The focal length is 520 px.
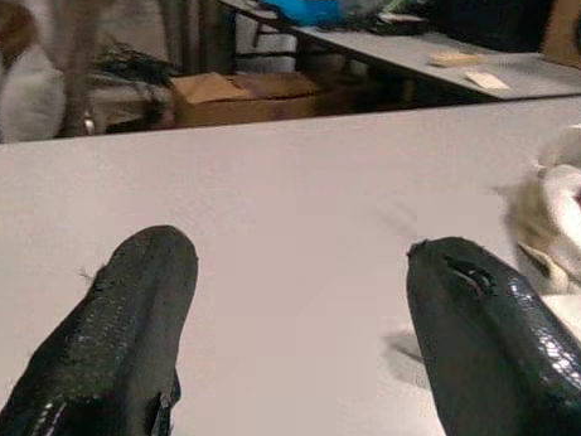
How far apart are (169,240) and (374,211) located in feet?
1.133

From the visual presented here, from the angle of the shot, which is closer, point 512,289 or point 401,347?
point 512,289

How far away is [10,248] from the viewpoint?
33.7cm

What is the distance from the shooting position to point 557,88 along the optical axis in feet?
3.112

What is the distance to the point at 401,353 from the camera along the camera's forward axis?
0.279 meters

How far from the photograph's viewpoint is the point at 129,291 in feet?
0.240

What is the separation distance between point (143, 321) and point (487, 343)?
0.152ft

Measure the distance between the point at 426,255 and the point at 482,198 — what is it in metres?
0.390

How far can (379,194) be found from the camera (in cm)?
45.1

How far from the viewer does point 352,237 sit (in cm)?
38.4

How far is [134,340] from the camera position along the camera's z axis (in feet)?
0.213

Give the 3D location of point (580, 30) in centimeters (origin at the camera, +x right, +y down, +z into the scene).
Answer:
(60.6, -39.2, 111.4)

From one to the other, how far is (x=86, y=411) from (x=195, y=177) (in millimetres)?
407

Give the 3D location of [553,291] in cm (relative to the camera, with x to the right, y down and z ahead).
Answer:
(16.8, 4.7, 34.0)

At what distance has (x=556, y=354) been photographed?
6.5cm

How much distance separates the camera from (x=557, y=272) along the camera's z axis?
353 mm

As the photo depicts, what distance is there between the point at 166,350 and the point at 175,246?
0.75 inches

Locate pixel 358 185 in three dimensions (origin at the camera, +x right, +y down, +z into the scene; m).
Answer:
(0.061, -0.028, 0.463)

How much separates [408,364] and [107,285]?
22.6 centimetres
